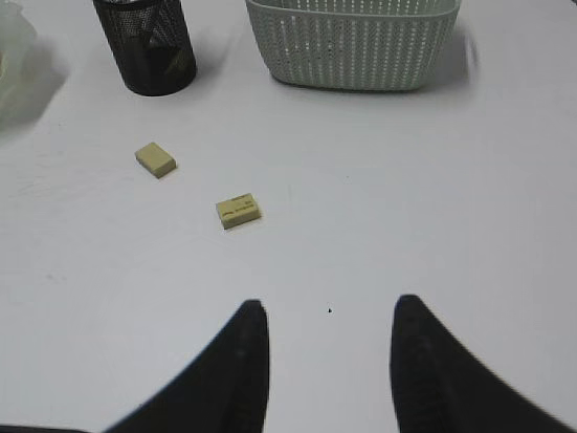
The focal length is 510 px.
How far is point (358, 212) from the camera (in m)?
0.43
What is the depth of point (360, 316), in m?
0.37
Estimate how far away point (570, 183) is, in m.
0.45
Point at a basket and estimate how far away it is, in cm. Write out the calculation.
Pixel: (353, 42)
Edge pixels: (258, 46), (443, 46)
Size in the image = 443 - 258 = 185 px
Actual size ≈ 17.7 cm
Depth = focal length · actual size / size in the image = 510 · 17.7 / 185 = 48.8 cm
